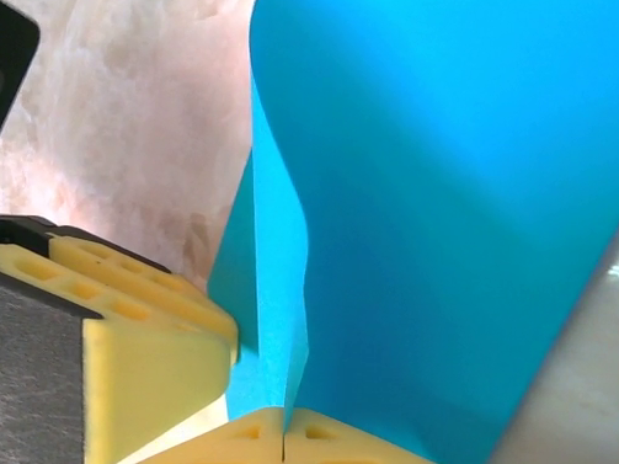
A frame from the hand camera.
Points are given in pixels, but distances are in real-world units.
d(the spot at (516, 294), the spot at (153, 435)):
77 mm
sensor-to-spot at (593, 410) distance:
79 mm
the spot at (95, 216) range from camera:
214 mm
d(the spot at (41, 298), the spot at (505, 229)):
89 mm
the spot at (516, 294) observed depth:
88 mm
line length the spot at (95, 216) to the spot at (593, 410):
200 mm
